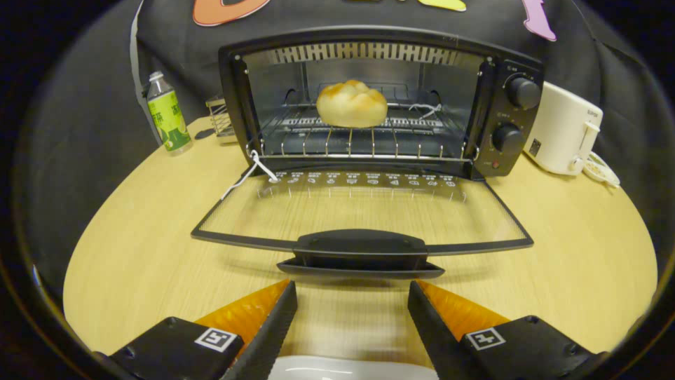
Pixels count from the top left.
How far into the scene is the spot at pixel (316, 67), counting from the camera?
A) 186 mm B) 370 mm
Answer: B
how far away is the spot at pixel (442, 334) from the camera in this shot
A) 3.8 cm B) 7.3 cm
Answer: B
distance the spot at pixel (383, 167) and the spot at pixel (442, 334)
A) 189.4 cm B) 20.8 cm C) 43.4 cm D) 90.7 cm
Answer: B
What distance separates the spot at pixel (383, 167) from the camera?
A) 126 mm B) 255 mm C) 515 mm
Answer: B
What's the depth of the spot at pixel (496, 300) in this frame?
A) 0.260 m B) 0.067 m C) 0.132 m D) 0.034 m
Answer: C
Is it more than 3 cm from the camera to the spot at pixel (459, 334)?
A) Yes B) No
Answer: A
